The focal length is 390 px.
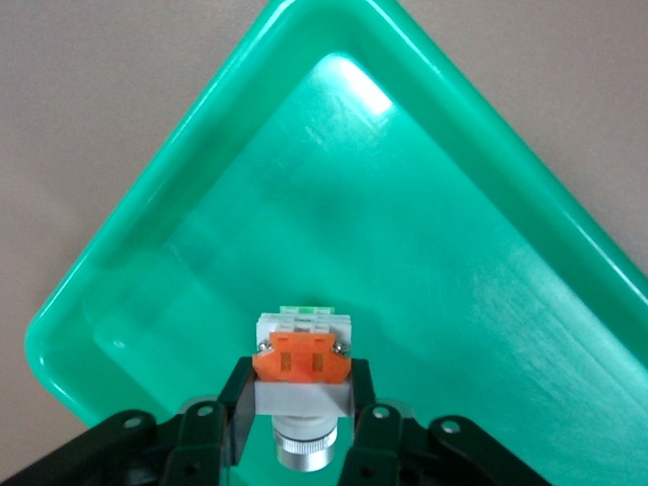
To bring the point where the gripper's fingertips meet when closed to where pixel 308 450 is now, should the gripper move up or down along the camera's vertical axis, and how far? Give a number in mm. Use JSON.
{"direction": "down", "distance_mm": 19}

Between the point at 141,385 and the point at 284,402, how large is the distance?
12.8 centimetres

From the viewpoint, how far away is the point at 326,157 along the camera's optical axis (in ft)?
0.58

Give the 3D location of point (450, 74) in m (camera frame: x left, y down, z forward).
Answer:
(-0.043, -0.061, 0.137)

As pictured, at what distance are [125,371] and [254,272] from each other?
0.11 meters

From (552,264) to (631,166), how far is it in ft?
0.16

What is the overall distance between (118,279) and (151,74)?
0.10 metres

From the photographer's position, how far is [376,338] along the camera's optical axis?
0.649ft

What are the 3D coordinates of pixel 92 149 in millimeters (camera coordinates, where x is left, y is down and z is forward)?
(117, -49, 195)

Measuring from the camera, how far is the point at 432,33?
6.12 inches

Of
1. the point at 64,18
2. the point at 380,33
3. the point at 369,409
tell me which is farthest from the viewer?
the point at 64,18

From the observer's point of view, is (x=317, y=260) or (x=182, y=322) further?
(x=182, y=322)

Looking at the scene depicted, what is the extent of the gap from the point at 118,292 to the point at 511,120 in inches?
8.33

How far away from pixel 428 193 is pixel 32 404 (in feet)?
0.91

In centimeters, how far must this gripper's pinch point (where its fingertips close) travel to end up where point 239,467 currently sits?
11.3

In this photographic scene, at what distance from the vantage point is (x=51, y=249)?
0.22 m

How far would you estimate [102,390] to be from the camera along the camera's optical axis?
0.22 m

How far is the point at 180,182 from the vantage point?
0.18m

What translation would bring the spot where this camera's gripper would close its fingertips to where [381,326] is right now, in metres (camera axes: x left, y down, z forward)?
(-0.037, -0.023, 0.031)

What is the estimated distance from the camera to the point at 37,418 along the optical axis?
0.836 feet

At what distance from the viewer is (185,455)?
0.293 feet

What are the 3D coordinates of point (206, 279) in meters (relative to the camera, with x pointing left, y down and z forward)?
(0.063, 0.017, 0.205)

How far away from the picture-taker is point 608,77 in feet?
0.49

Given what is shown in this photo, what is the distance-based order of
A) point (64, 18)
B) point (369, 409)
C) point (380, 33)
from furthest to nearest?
point (64, 18) → point (380, 33) → point (369, 409)

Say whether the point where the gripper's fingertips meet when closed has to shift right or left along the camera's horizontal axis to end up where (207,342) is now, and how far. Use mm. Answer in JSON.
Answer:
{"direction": "left", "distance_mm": 56}

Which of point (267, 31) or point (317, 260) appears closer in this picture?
point (267, 31)

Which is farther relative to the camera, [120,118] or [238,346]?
[238,346]
